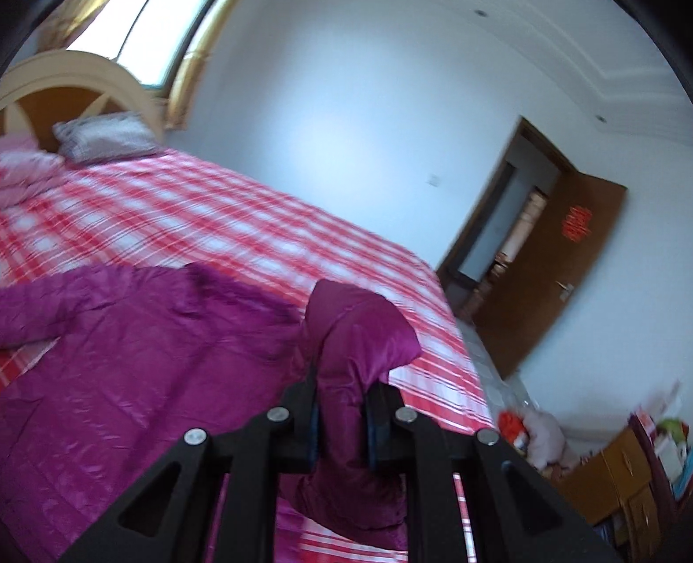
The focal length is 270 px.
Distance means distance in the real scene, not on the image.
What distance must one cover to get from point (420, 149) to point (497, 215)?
2259 mm

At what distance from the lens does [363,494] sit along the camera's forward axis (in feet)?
0.23

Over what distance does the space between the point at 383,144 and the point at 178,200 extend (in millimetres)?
1757

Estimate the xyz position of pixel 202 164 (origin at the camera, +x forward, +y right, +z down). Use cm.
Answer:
(125.2, -79.6, -66.4)

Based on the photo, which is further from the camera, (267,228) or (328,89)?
(328,89)

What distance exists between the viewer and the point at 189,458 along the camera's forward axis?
53 mm

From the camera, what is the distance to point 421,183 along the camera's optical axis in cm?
213.0

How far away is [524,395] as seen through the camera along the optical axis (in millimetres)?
1676

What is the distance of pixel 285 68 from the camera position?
1722 mm

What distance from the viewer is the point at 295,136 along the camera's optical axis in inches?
79.01

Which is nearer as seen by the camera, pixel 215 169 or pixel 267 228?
pixel 267 228

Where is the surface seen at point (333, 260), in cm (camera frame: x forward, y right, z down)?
(85.4, -4.0, -6.7)

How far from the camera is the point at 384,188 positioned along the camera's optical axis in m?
2.17

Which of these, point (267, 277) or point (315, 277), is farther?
point (315, 277)

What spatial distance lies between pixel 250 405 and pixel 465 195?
236.3 cm

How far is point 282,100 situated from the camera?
1.86 m

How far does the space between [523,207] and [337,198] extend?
3067mm

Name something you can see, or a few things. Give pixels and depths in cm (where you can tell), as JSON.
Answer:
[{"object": "wooden cabinet", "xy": [620, 471]}, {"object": "brown door", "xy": [558, 268], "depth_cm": 175.8}]
